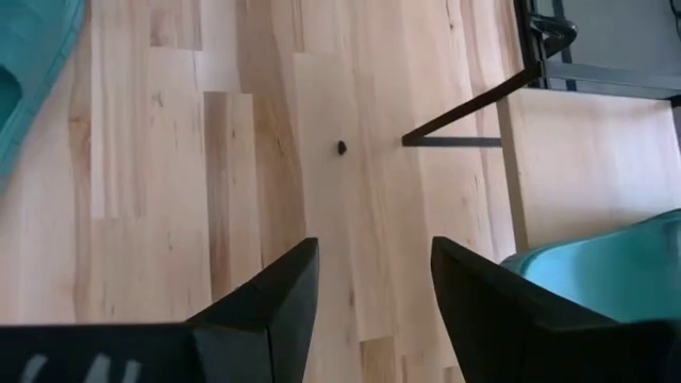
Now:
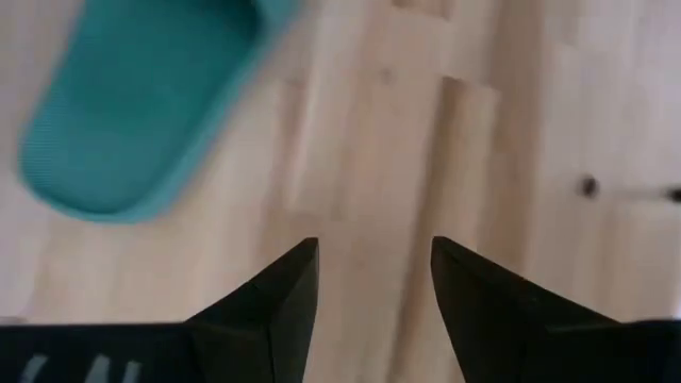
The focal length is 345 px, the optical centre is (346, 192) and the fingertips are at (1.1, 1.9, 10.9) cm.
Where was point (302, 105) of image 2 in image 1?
[89, 135]
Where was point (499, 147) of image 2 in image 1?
[262, 132]
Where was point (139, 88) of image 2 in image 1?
out of view
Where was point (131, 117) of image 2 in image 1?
out of view
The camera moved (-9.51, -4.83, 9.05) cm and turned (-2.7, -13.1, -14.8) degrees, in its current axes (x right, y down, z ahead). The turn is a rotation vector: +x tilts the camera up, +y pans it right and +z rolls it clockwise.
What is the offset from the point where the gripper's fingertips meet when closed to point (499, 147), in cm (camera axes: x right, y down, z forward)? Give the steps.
Match in image 1: (262, 132)
Lens distortion: small
Without the rotation = (262, 132) rotated by (2.7, 13.1, 14.8) degrees = (361, 108)
Parallax in x = 361 - 499 = -138 px
Pixels from centre = 361 - 346 = 15 px
Depth = (focal length * move right - pixels from centre * move ahead) / parallax = (345 * (-9.51) - 15 * 9.05) / (-138) = (-3280.95 - 135.75) / (-138) = -3416.7 / (-138) = 24.8 cm
Right of the camera = (x - centre x) * depth / focal length = (499 - 346) * 24.8 / 345 = 11.0 cm
Down from the camera = (y - centre y) * depth / focal length = (147 - 192) * 24.8 / 345 = -3.2 cm
From the fingertips = (right, down, depth) - fingertips = (11.0, -3.2, 24.8) - (1.1, 1.9, 10.9) = (9.9, -5.1, 13.9) cm
Between the fingers? no
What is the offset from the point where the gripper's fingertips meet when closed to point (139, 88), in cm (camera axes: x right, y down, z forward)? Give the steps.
Match in image 1: out of view, so can't triangulate
Estimated depth: about 18.8 cm
Right of the camera = (x - centre x) * depth / focal length = (139 - 346) * 18.8 / 345 = -11.3 cm
Down from the camera = (y - centre y) * depth / focal length = (88 - 192) * 18.8 / 345 = -5.7 cm
From the fingertips = (right, down, depth) - fingertips = (-11.3, -5.7, 18.8) - (1.1, 1.9, 10.9) = (-12.4, -7.6, 7.9) cm
Between the fingers? no
